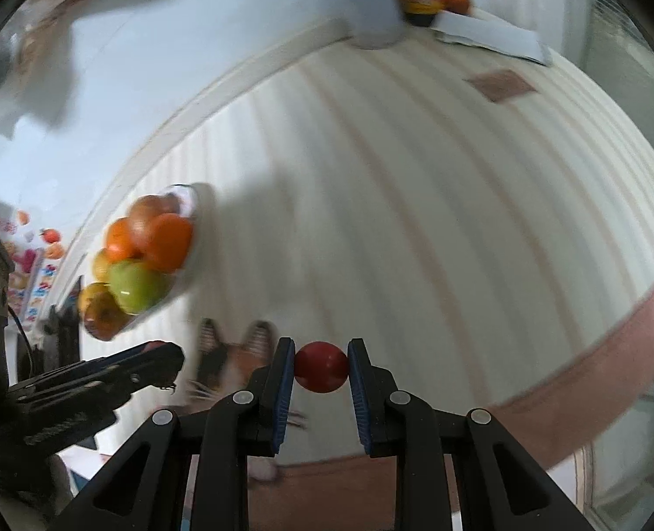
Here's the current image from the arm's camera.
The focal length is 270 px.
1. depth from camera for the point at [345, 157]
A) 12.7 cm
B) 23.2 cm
B
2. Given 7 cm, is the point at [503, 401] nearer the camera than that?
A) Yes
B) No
B
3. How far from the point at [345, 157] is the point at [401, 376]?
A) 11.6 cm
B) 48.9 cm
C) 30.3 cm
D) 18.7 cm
D
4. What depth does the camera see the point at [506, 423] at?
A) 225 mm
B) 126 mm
B
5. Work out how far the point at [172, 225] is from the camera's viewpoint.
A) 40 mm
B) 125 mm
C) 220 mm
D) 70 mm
C
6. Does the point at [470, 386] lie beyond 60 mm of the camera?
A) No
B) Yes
B
